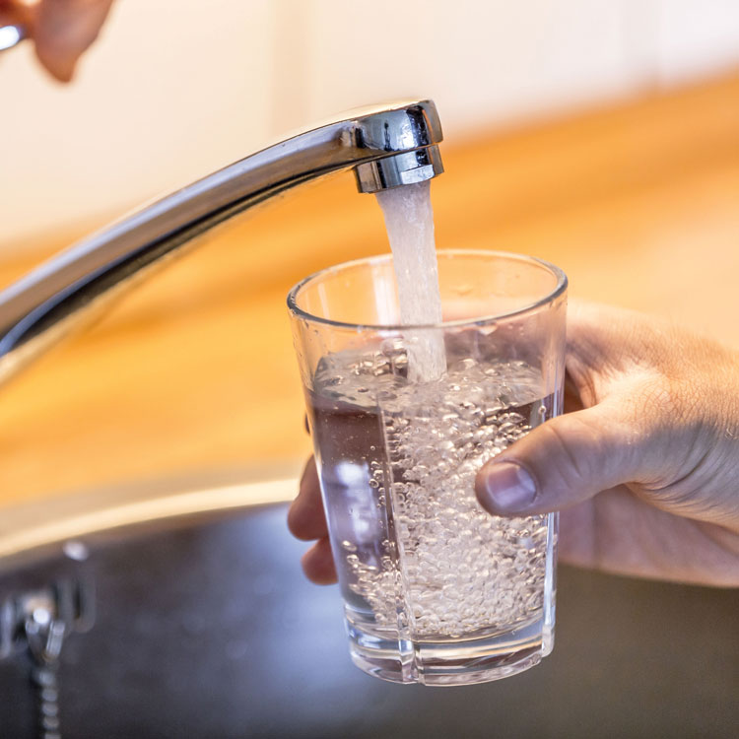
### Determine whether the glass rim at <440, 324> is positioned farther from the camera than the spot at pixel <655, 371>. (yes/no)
No

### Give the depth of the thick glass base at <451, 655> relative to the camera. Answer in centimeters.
48.8

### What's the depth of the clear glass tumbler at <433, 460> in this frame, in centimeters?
46.1

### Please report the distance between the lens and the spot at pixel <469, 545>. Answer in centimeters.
46.9

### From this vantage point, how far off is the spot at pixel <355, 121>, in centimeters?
43.9

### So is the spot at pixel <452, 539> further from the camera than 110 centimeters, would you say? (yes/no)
No

